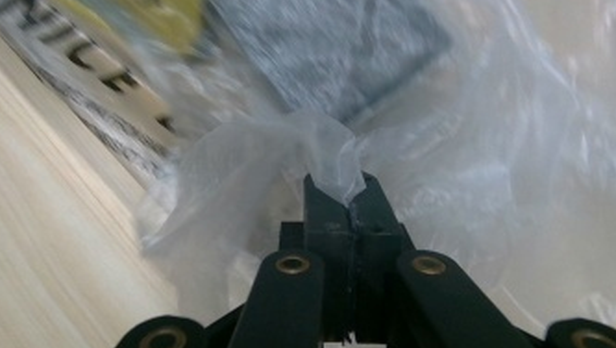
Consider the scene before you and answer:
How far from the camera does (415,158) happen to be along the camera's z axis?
15.4cm

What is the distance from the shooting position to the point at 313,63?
16.2 centimetres

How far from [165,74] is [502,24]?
0.137m

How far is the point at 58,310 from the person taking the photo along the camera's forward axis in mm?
148

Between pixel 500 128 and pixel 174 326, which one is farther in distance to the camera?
pixel 500 128

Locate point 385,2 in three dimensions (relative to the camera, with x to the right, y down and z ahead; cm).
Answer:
(3.2, -7.1, 16.8)

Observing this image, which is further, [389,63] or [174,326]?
[389,63]

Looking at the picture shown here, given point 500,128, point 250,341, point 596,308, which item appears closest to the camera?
point 250,341

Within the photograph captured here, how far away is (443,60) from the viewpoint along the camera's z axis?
6.51 inches

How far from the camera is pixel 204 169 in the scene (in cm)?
14.6

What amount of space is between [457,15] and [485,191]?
75 millimetres

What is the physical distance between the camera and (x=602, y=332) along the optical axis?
5.9cm

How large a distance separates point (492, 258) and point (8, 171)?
0.189 m

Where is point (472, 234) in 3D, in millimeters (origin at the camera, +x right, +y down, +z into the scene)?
(60, 22, 146)

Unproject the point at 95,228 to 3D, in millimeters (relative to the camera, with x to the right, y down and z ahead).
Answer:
(-82, 21, 153)

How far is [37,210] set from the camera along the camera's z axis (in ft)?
0.508

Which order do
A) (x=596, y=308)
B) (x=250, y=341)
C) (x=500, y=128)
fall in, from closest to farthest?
(x=250, y=341), (x=596, y=308), (x=500, y=128)

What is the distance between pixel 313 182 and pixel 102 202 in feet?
0.318

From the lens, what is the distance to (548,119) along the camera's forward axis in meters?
0.158

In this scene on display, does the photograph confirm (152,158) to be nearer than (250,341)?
No

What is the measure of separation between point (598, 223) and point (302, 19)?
0.444ft

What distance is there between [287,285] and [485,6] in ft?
0.509

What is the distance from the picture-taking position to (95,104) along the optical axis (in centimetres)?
15.6
